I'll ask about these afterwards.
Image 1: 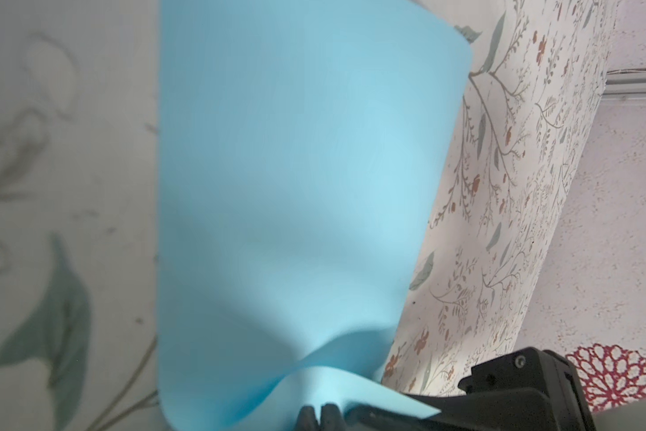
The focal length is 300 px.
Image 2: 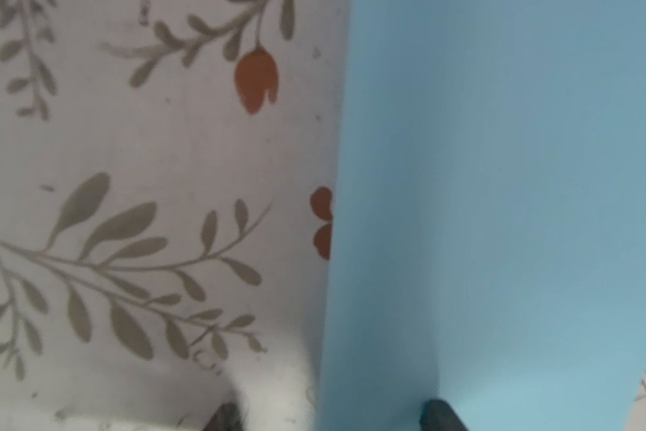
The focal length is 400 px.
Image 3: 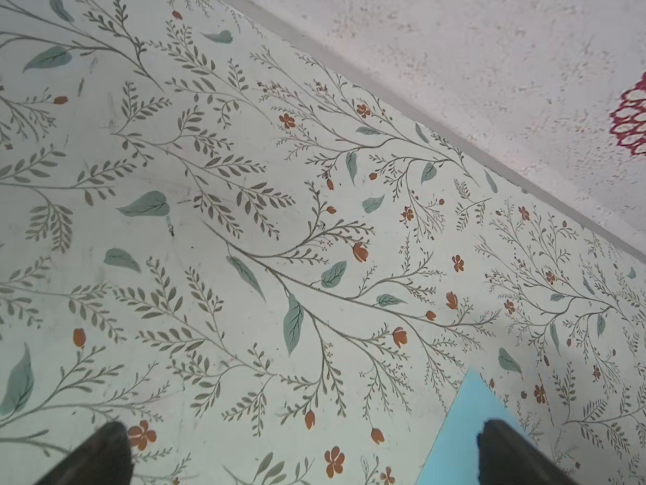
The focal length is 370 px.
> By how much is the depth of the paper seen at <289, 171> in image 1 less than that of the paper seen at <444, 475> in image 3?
21 cm.
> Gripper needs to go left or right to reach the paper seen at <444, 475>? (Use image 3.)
Right.
